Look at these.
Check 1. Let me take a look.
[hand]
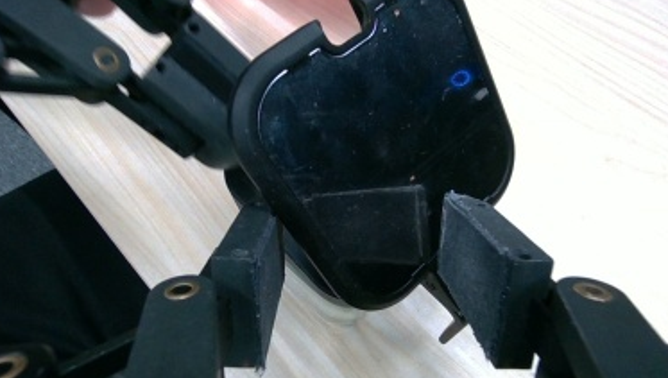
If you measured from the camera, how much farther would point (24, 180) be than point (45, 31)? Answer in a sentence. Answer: The additional distance from the camera to point (24, 180), beyond point (45, 31), is 793 mm.
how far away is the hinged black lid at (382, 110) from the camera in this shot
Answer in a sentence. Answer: The scene depth at the hinged black lid at (382, 110) is 94 mm.
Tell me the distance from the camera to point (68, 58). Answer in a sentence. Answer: From the lens, point (68, 58) is about 83 mm away.
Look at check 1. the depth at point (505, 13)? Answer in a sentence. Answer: Relative to the camera, point (505, 13) sits at a depth of 287 mm.
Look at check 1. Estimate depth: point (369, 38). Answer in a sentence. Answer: Along the camera's viewing axis, point (369, 38) is 97 mm out.
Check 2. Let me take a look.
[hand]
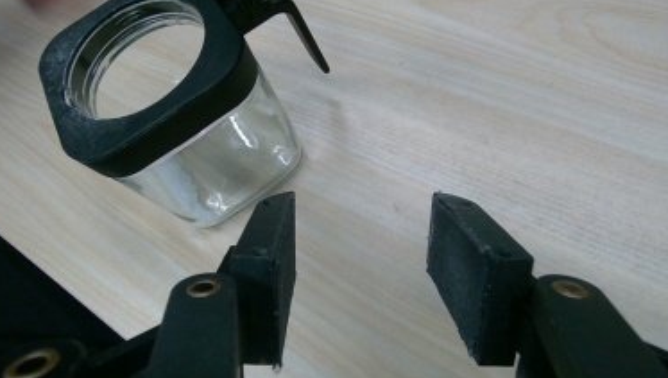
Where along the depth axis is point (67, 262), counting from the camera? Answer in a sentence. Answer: The distance between the lens and point (67, 262) is 212 mm.
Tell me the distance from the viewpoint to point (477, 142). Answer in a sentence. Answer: The distance between the lens and point (477, 142) is 191 mm.
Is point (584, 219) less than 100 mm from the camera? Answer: No.
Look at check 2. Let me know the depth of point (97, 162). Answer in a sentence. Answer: The distance from the camera to point (97, 162) is 128 mm.
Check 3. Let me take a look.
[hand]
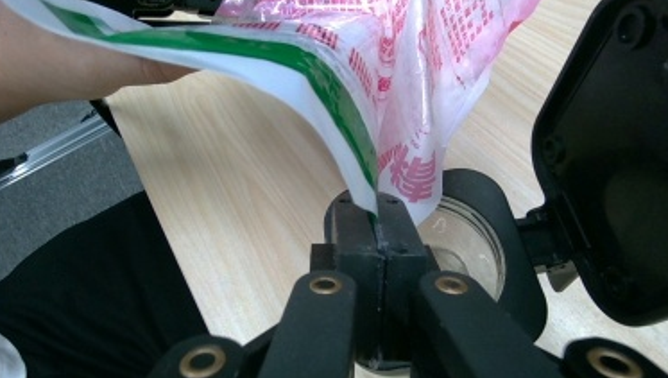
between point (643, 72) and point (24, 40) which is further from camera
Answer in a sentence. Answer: Ranking point (643, 72) and point (24, 40) by depth, the farther comes out as point (24, 40).
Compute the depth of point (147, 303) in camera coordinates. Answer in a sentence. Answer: In camera coordinates, point (147, 303) has a depth of 337 mm.
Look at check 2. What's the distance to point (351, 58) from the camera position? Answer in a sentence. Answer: The z-distance from the camera to point (351, 58) is 228 mm.
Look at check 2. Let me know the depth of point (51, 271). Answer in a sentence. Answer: The estimated depth of point (51, 271) from the camera is 212 mm.
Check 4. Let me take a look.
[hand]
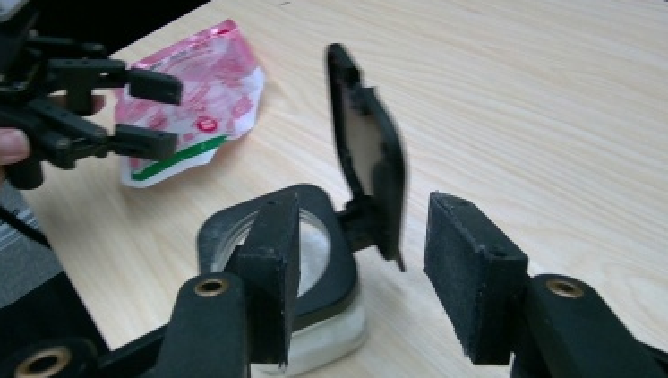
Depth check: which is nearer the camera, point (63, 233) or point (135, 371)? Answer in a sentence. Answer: Between point (63, 233) and point (135, 371), the one more in the foreground is point (135, 371).
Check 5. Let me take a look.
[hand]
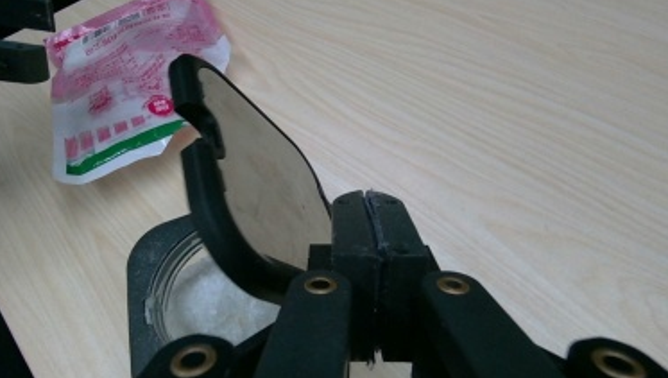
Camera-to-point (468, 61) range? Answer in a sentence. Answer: Point (468, 61) has a depth from the camera of 327 mm.
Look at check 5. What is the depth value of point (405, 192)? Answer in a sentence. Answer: The distance from the camera to point (405, 192) comes out to 259 mm.
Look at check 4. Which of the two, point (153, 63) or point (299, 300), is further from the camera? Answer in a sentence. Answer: Between point (299, 300) and point (153, 63), the one that lies farther from the camera is point (153, 63).
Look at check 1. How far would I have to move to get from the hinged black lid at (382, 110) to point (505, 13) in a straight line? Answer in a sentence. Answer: Point (505, 13) lies at a distance from the hinged black lid at (382, 110) of about 249 mm.
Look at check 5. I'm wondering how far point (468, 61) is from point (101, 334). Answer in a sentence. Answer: The segment joining point (101, 334) and point (468, 61) has a length of 329 mm.
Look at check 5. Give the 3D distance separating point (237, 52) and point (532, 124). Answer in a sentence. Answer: The distance of point (237, 52) from point (532, 124) is about 260 mm.
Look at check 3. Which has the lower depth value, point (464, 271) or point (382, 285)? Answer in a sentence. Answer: Measured from the camera, the closer of point (464, 271) and point (382, 285) is point (382, 285).
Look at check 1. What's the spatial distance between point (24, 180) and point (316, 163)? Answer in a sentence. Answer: distance from point (24, 180) to point (316, 163) is roughly 1052 mm
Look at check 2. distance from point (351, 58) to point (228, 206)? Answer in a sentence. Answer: As the crow flies, point (351, 58) to point (228, 206) is 112 mm.
